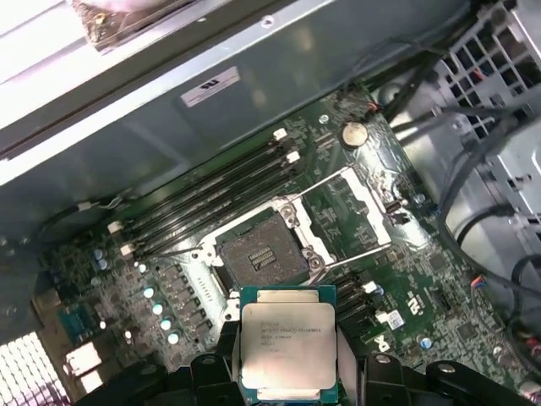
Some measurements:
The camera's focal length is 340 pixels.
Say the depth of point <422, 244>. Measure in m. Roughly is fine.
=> Looks like 0.27 meters.
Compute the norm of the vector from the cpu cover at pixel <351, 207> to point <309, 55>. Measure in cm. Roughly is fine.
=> About 13 centimeters.
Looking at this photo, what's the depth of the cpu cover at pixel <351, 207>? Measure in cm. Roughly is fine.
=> It's about 27 centimeters away.
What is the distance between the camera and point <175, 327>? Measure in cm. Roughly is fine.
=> Maybe 27 centimeters.
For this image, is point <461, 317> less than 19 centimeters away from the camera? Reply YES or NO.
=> NO
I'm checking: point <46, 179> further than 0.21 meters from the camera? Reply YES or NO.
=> NO
